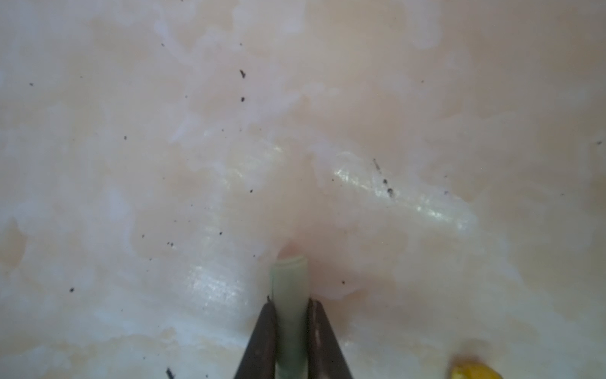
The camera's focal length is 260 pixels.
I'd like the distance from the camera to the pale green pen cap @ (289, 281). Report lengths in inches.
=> 3.8 in
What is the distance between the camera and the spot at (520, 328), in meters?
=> 0.106 m
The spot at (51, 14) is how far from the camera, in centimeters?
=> 9.2 cm
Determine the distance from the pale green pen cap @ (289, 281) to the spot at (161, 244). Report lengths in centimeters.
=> 5.5 cm
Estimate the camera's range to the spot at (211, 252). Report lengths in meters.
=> 0.104 m
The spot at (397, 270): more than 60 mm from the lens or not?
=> Yes
